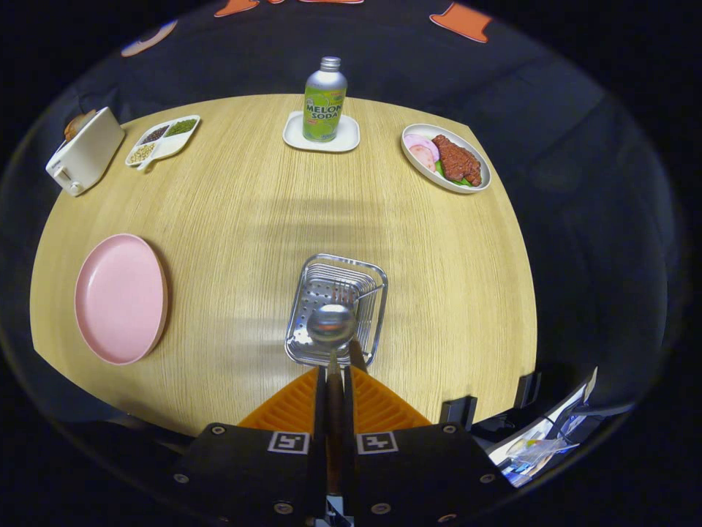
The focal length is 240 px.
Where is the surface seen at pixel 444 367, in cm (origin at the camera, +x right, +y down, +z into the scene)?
(13.5, 16.6, 29.0)

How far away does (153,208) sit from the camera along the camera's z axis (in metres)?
0.28

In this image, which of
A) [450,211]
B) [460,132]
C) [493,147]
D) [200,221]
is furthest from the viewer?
[493,147]

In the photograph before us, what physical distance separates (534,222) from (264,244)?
742 mm

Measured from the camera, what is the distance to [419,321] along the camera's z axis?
304 millimetres

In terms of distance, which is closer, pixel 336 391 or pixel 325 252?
pixel 336 391

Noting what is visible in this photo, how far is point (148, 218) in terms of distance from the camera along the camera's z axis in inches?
10.74

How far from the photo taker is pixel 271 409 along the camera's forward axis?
3.26 inches

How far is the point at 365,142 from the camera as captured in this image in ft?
1.26

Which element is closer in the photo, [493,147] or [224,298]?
[224,298]

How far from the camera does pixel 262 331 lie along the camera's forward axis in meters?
0.27

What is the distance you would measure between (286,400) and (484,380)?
34.6cm

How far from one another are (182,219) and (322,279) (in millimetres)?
234

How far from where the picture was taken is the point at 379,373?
0.27 meters

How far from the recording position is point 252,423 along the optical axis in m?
0.07

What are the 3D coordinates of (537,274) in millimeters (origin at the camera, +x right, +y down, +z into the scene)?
(497, 25, 495)

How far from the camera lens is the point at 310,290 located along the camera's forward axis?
0.909 ft

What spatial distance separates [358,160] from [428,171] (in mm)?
116

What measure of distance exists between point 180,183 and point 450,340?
0.51 meters

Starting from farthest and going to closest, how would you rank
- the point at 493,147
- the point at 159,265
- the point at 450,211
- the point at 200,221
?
the point at 493,147, the point at 450,211, the point at 200,221, the point at 159,265

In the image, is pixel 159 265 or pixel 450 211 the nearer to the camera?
pixel 159 265

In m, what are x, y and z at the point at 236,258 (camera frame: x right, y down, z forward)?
(-0.147, -0.008, 0.285)

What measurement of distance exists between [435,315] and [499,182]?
362mm
